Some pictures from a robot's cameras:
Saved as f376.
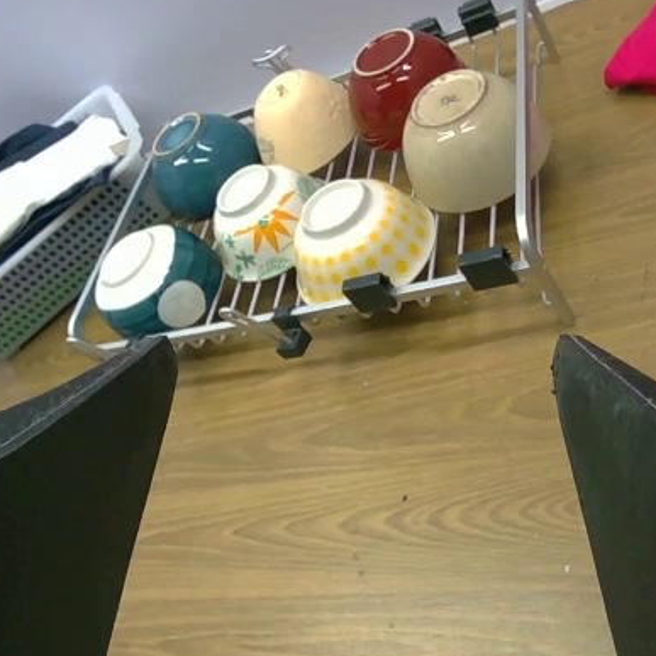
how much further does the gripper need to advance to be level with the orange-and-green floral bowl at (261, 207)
Around 31.2 centimeters
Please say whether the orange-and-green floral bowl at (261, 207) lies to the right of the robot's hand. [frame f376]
Nope
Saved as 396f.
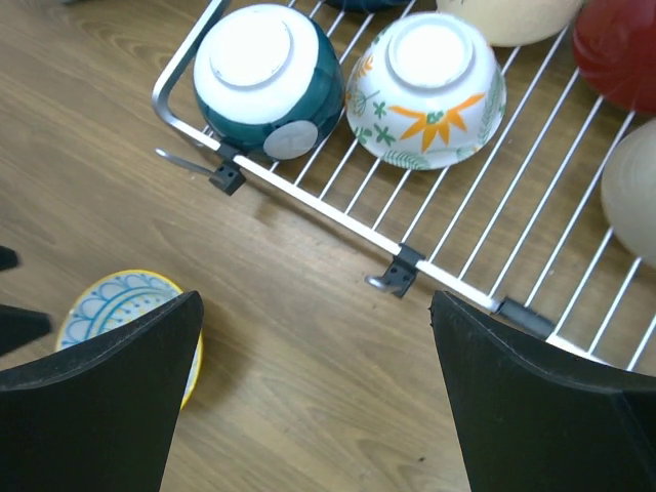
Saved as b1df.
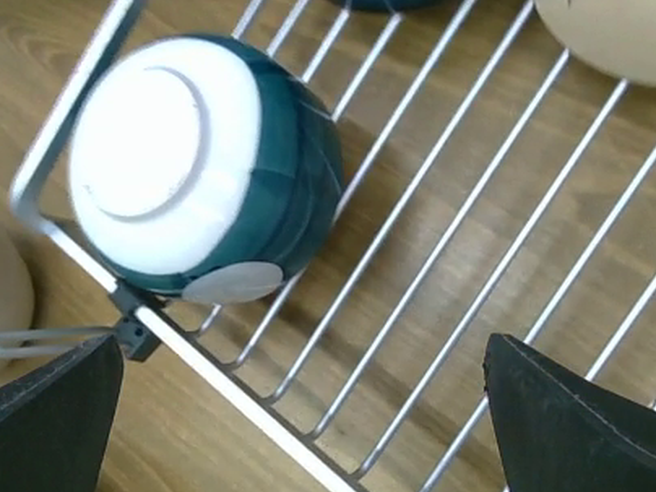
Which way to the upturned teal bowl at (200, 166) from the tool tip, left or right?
Left
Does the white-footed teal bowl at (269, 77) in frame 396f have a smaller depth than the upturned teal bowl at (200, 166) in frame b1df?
Nope
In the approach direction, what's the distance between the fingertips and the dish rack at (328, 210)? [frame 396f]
Around 11.9 centimeters
